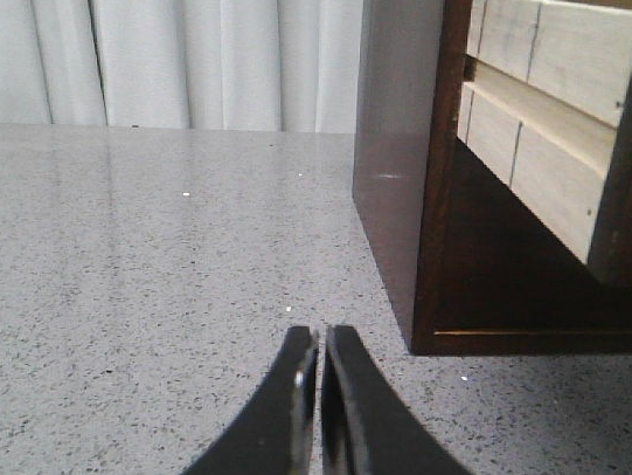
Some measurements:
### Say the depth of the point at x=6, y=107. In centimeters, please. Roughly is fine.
73 centimeters.

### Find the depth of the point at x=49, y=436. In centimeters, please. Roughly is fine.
Roughly 24 centimeters.

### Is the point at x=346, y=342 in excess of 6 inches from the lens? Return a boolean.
False

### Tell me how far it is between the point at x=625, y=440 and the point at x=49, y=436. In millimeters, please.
About 241 millimeters apart.

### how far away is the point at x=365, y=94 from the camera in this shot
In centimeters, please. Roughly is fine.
46 centimeters from the camera.

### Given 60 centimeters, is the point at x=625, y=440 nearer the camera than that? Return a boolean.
True

